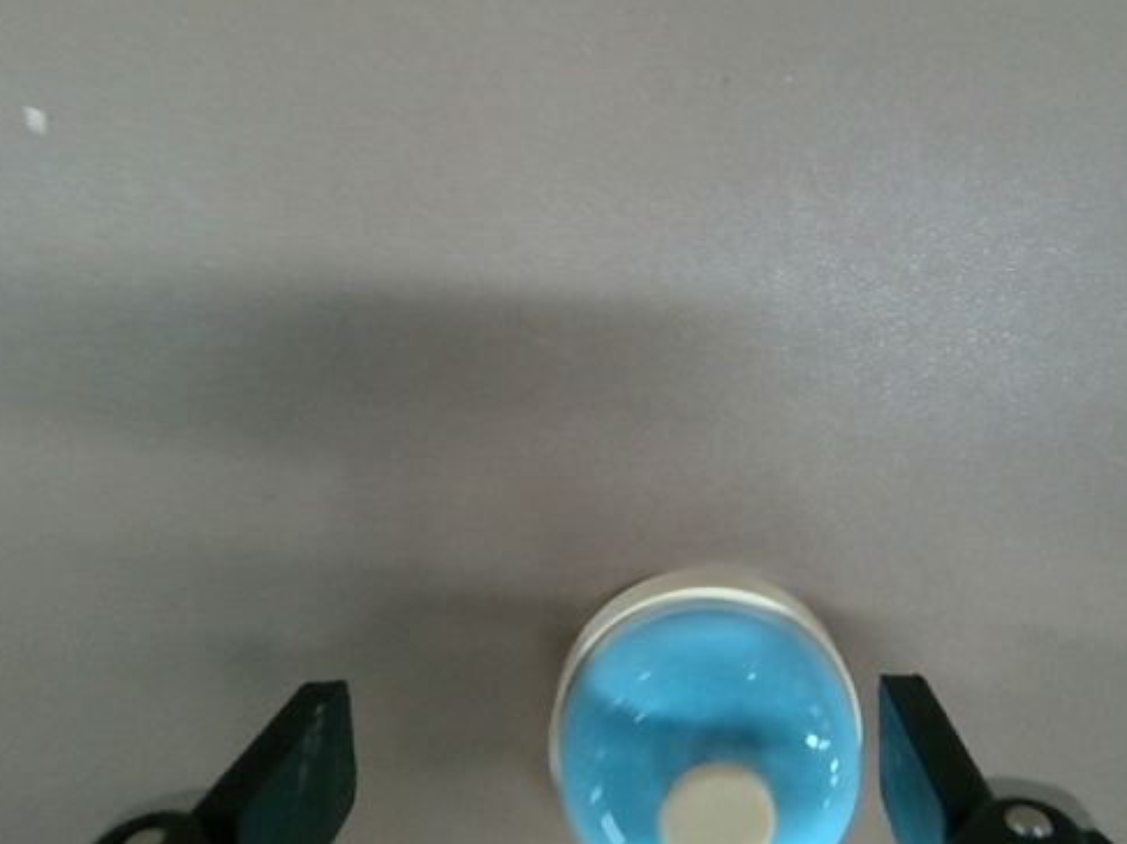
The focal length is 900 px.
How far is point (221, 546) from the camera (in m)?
0.188
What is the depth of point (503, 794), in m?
0.193
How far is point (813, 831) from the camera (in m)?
0.162
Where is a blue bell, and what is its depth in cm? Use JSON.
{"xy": [709, 773], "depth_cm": 15.4}
